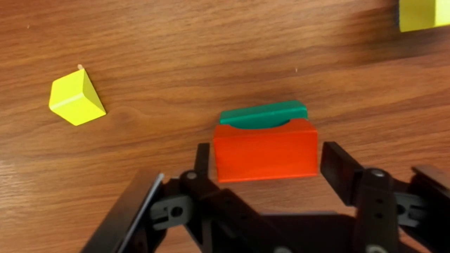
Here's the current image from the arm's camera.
Operator: If you removed whichever of the yellow block @ (75, 104) or the green block @ (268, 116) is further right in the image, which would remain?
Options: the green block | the yellow block
Robot: the yellow block
Operator: In pixel coordinates with the origin at the top-left and y increasing downward, which has the smaller y value: the yellow block @ (75, 104) or the orange block @ (271, 153)?
Options: the yellow block | the orange block
Robot: the yellow block
Operator: If someone pokes the left side of the green block @ (268, 116) from the camera's perspective, does it slide closer or farther with respect to the yellow block @ (75, 104)?
Options: closer | farther
Robot: farther
